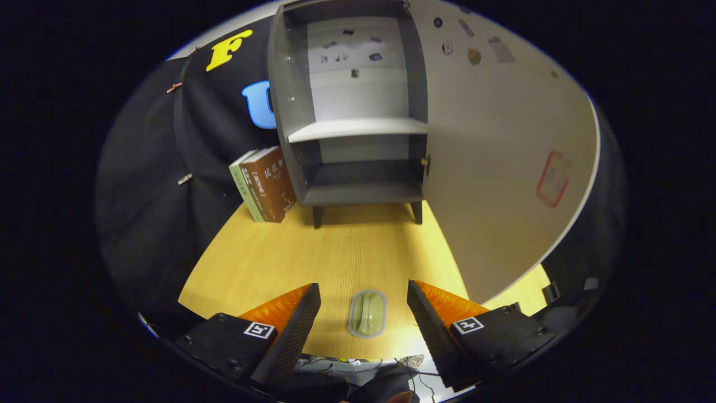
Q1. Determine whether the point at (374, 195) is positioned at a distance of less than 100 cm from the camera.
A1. yes

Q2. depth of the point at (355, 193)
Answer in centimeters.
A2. Somewhere near 49.2 cm.

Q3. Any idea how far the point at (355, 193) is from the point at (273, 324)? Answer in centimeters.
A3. It comes to 43.8 cm.

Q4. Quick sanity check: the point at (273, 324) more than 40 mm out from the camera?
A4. yes

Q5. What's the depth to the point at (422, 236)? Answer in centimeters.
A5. 48.4 cm, roughly.

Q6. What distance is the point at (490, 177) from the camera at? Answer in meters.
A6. Estimated at 0.187 m.

